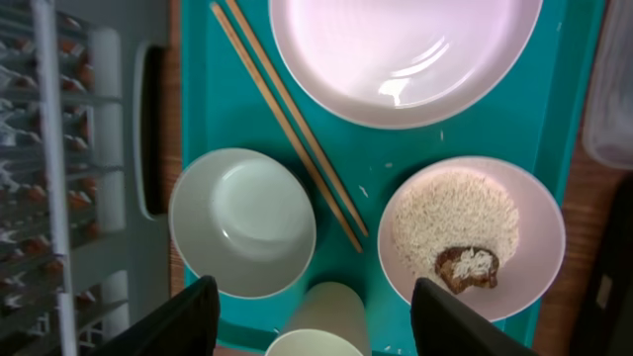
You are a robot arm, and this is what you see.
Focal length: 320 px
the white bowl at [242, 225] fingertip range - 8 in
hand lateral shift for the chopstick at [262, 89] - left by 2 in
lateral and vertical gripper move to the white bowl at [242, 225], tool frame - left by 3 in / down by 4 in
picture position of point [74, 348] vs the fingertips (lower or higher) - lower
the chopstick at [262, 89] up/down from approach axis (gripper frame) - up by 1 in
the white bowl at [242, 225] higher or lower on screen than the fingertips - higher
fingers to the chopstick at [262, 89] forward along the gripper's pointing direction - 8 in
